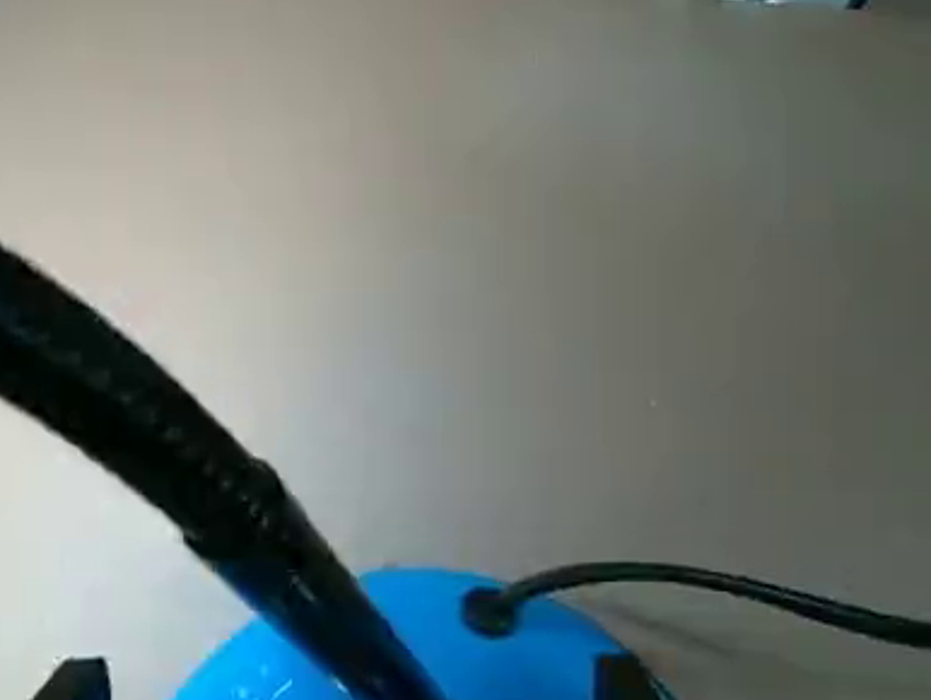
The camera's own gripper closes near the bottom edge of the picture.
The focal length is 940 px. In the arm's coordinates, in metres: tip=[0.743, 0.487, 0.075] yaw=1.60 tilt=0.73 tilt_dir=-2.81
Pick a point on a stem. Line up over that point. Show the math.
Stem: pixel (97, 380)
Going straight down, the gripper lands at: (359, 671)
Gap right in the picture ≈ 0.011 m (measured parallel to the ground, though from here the point appears left of the landing spot)
Gap up in the picture ≈ -0.001 m
Picture right, in the arm's axes = (cos(yaw), sin(yaw)) = (cos(1.60), sin(1.60)) = (-0.029, 1.000)
Picture up, in the arm's axes = (-sin(yaw), cos(yaw)) = (-1.000, -0.029)
Move = gap right × picture right + gap up × picture up = 0.011 × (-0.029, 1.000) + (-0.001) × (-1.000, -0.029) = (0.001, 0.011) m
Goal = tip + move = (0.743, 0.487) + (0.001, 0.011) = (0.744, 0.498) m
Distance to move = √(0.001² + 0.011²) = 0.011 m
Lined up to begin with (within 0.02 m)? 0.011 < 0.02, so yes
